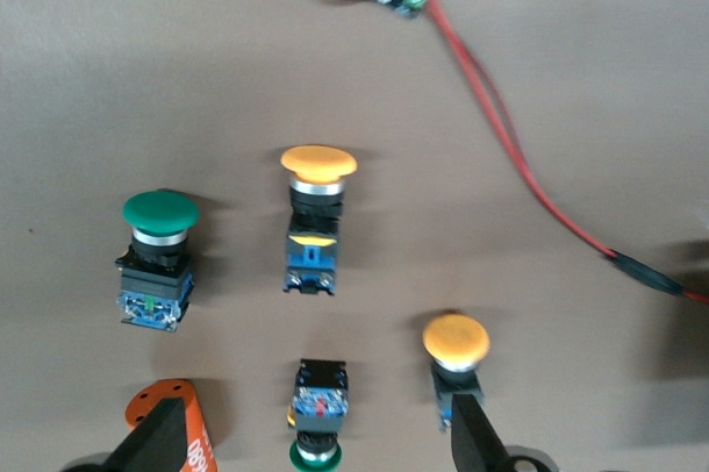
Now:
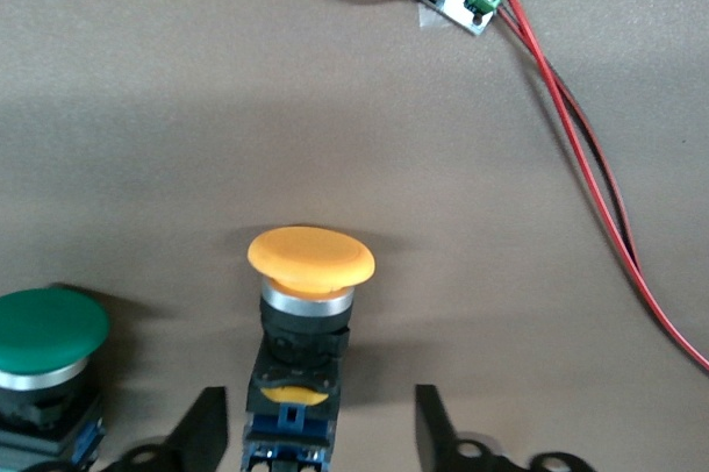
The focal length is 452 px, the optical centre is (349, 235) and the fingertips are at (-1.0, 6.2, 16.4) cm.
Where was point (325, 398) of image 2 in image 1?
[330, 242]
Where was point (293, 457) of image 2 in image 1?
[313, 284]
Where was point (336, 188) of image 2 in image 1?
[332, 120]
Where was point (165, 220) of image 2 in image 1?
[227, 143]
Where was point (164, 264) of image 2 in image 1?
[228, 174]
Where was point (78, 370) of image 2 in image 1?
[183, 237]
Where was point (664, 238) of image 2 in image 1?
[540, 143]
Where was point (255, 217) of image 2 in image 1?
[282, 141]
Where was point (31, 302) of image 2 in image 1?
[152, 198]
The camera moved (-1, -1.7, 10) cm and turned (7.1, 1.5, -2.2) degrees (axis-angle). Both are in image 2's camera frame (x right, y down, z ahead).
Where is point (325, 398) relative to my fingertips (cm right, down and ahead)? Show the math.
Same point in image 1: (330, 242)
Lens distortion: small
Without the rotation = (330, 242) rotated by (-7.1, -1.5, 2.2) degrees = (317, 297)
Parallax in y = 297 - 398 = -101 px
Pixels from centre = 297 - 235 = 62 px
Depth = (focal length × move down - pixels from centre × move ahead) / parallax = (452 × (-1.7) - 62 × 10) / (-101) = (-768.4 - 620) / (-101) = -1388.4 / (-101) = 13.7 cm
Right of the camera = (x - centre x) × depth / focal length = (325 - 349) × 13.7 / 452 = -0.7 cm
Down from the camera = (y - centre y) × depth / focal length = (398 - 235) × 13.7 / 452 = 4.9 cm
Offset = (right, down, depth) - fingertips = (-0.7, 4.9, 13.7) - (-1.0, 6.2, 16.4) = (0.3, -1.3, -2.7) cm
Would closing now pinch that exact spot? maybe
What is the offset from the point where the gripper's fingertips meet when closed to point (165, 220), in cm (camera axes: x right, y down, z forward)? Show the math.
Same point in image 1: (227, 143)
Lens distortion: small
Without the rotation = (227, 143) rotated by (-7.1, -1.5, 2.2) degrees = (219, 195)
Parallax in x = 219 - 165 = 54 px
Pixels from centre = 219 - 349 = -130 px
Depth = (focal length × move right - pixels from centre × move ahead) / parallax = (452 × (-1) - (-130) × 10) / 54 = (-452 - (-1300)) / 54 = 848 / 54 = 15.7 cm
Right of the camera = (x - centre x) × depth / focal length = (165 - 349) × 15.7 / 452 = -6.4 cm
Down from the camera = (y - centre y) × depth / focal length = (220 - 235) × 15.7 / 452 = -0.5 cm
Offset = (right, down, depth) - fingertips = (-6.4, -0.5, 15.7) - (-1.0, 6.2, 16.4) = (-5.4, -6.7, -0.7) cm
Would closing now pinch that exact spot? no
